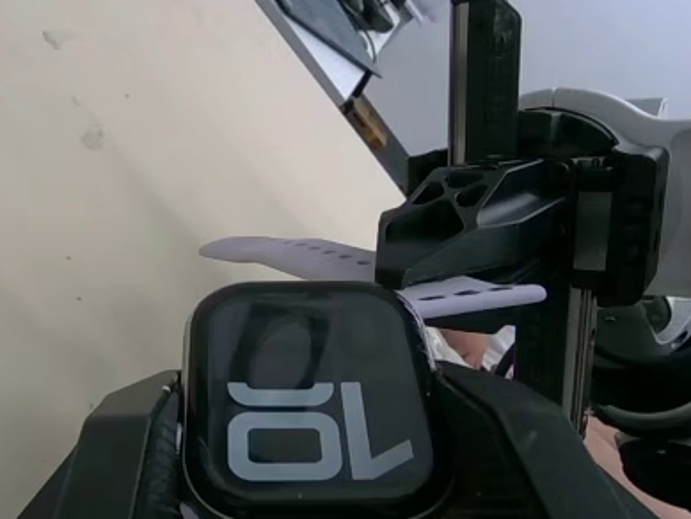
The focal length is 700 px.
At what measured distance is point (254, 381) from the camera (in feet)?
0.301

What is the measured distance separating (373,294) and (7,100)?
0.196m

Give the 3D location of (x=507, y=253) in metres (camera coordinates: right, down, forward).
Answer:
(0.031, -0.001, 0.141)

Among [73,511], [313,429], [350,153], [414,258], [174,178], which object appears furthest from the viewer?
[350,153]

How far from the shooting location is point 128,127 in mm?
305

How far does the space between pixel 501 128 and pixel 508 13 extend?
0.027m

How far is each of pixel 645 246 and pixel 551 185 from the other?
0.085ft

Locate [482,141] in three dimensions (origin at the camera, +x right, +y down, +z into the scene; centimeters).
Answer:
(3.4, -3.0, 18.6)

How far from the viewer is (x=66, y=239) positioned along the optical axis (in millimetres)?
225

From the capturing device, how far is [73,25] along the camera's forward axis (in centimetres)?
31.5

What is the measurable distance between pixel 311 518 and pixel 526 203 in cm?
9.5

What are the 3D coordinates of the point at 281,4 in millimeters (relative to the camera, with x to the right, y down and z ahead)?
(-77, -291, 818)

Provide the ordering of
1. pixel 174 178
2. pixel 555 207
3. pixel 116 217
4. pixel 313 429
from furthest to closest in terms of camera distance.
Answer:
pixel 174 178
pixel 116 217
pixel 555 207
pixel 313 429

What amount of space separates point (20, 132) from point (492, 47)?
6.31 inches

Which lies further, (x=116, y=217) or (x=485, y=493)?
(x=116, y=217)

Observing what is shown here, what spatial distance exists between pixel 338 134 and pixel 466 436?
1.832 ft

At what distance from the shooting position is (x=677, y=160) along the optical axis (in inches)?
6.99

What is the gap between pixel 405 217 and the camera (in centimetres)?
13.0

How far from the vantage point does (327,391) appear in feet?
0.301

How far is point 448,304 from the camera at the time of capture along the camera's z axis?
4.68 inches

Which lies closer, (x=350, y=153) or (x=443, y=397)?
(x=443, y=397)

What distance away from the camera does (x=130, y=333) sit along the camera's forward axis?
22.5 centimetres

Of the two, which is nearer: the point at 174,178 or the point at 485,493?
the point at 485,493
